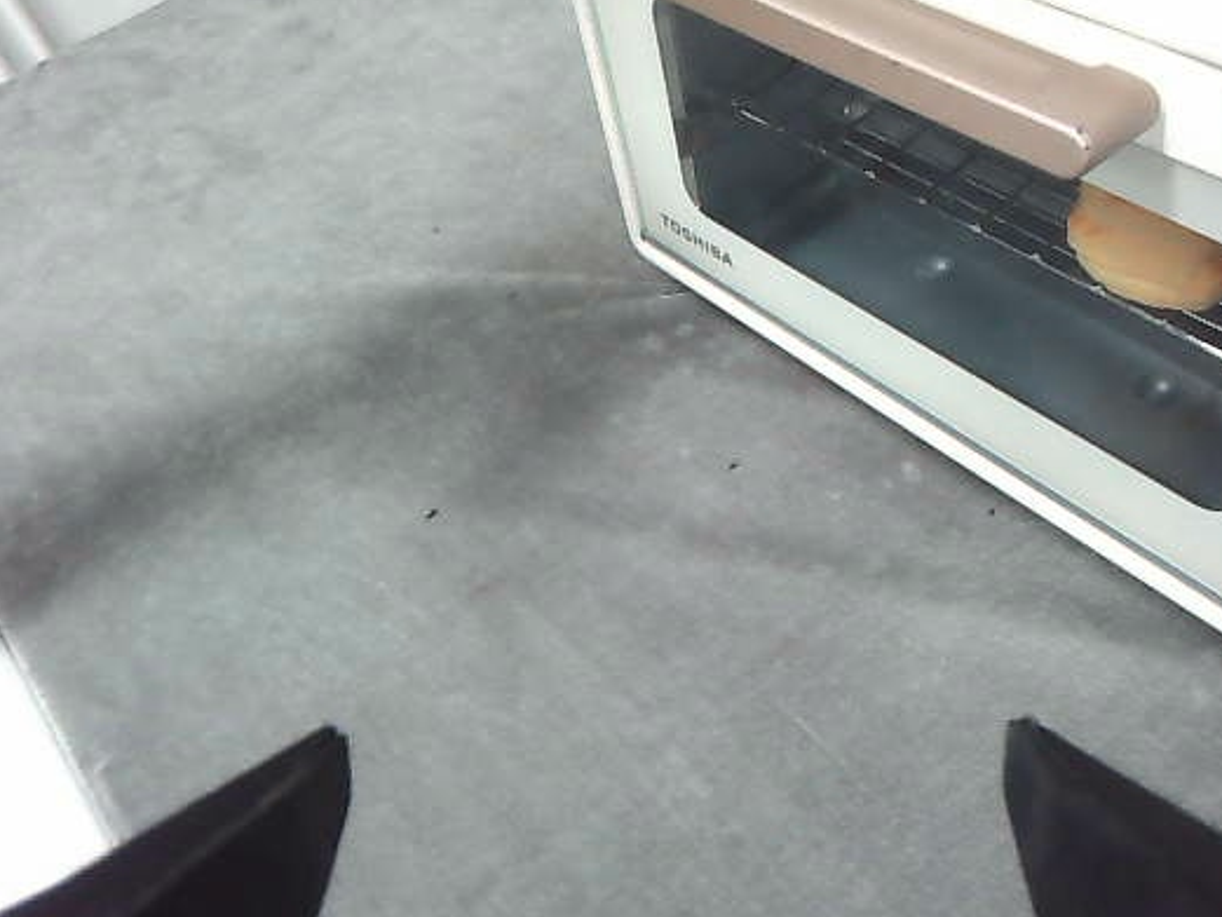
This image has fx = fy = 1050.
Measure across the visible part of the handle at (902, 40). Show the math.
Actual span ≈ 2.4 cm
Endpoints: (882, 97), (915, 4)
Apparent span = √((915 − 882)² + (97 − 4)²) = 99 px
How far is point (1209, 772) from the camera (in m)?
0.322
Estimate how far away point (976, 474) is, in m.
0.370
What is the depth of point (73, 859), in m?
0.358
